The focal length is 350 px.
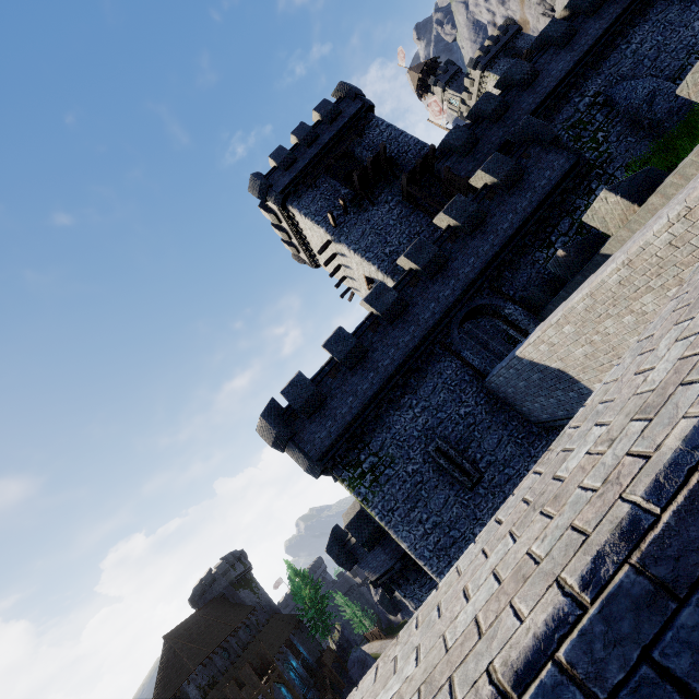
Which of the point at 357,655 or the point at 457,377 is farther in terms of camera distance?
the point at 357,655

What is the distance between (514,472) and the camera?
48.9ft

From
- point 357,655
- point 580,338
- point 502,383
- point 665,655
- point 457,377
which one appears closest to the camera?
point 665,655

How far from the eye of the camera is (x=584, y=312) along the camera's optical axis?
6586mm

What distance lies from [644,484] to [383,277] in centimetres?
2357

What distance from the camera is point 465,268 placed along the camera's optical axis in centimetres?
1709

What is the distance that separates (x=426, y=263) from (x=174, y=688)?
5170 centimetres

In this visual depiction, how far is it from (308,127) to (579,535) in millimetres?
31034

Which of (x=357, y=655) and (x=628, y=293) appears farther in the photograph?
(x=357, y=655)

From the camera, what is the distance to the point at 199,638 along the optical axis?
43.6 m

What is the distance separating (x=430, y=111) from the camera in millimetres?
43375

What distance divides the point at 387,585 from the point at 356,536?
4.44m

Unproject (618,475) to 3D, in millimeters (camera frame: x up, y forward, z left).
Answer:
(-380, 1054, -812)

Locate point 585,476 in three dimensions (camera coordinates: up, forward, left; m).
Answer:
(-0.45, 1.22, -0.83)

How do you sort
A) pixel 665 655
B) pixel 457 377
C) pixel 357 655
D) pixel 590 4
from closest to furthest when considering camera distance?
pixel 665 655 → pixel 457 377 → pixel 590 4 → pixel 357 655

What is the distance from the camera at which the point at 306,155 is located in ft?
86.8

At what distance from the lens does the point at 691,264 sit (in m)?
4.36

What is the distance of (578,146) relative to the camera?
21188 mm

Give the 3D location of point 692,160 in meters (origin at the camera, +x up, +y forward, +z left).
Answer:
(3.81, 7.03, -6.91)

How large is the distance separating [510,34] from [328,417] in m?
76.9

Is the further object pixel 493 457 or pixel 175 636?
pixel 175 636

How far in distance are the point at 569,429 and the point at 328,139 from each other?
29.7 m

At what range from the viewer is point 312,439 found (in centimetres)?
1631
